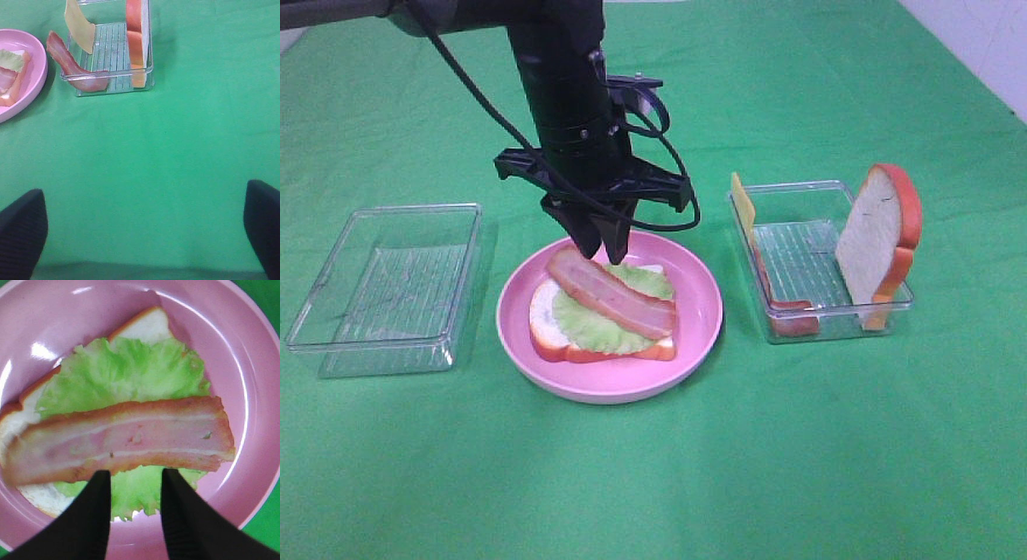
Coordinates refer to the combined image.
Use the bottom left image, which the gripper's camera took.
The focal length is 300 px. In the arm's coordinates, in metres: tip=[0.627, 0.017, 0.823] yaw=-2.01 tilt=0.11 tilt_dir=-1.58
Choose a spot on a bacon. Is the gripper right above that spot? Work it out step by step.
Bacon: at (124, 440)
Where the gripper would land: (123, 435)
Error right in the image: about 0.001 m
Error up in the image: about -0.003 m
Image right, in the arm's axes = (cos(yaw), sin(yaw)) = (cos(-2.01), sin(-2.01)) = (-0.425, -0.905)
Image up, in the arm's axes = (-sin(yaw), cos(yaw)) = (0.905, -0.425)
Move = error right * image right + error up * image up = 0.001 * (-0.425, -0.905) + (-0.003) * (0.905, -0.425) = (-0.003, 0.000) m
New position = tip + move = (0.627, 0.017) + (-0.003, 0.000) = (0.624, 0.017) m
Length of the move = sqrt((-0.003)^2 + 0.000^2) = 0.003 m
Lined up (within 0.02 m)? 0.003 < 0.02, so yes
